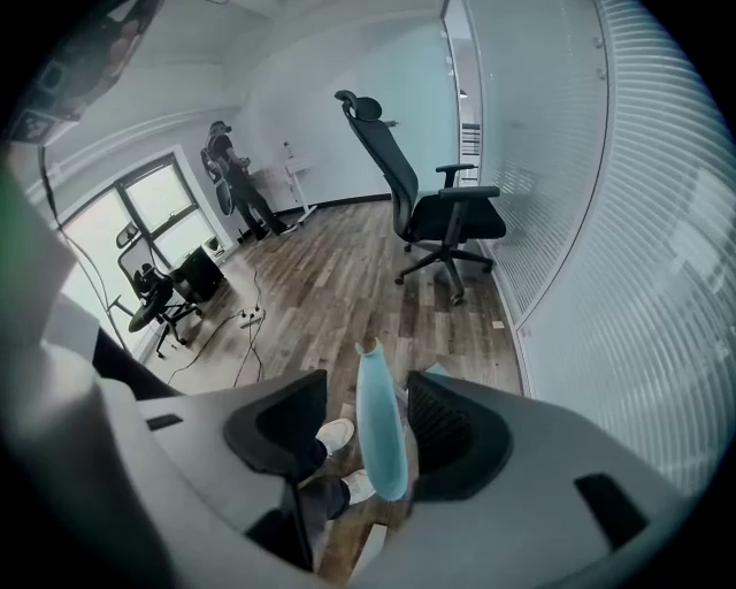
[request] distance camera the surface at (493, 234)
Round it.
[reply] about 71 cm
[request] distance camera the surface at (465, 182)
Round it.
[reply] about 216 cm
[request] distance camera the surface at (420, 206)
Round it.
[reply] about 100 cm
[request] distance camera the surface at (518, 331)
Round it.
[reply] about 72 cm
